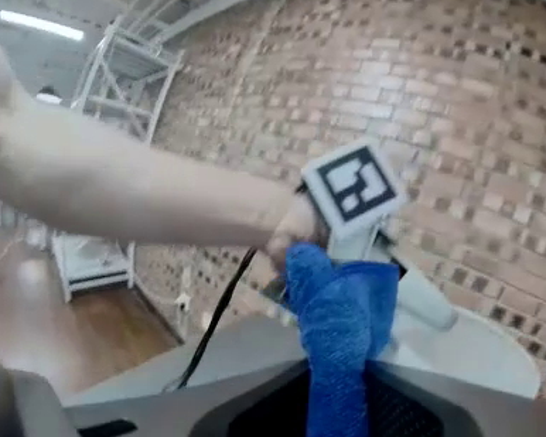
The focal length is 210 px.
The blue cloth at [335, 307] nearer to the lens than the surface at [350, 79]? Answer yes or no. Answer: yes
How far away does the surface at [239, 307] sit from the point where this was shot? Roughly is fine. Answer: 99 centimeters
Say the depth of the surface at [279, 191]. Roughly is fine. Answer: 19 centimeters
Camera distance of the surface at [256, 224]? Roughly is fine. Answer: 18 centimeters
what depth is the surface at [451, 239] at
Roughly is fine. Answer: 48 centimeters
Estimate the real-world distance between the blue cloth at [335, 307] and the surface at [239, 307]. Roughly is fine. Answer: 100 centimeters
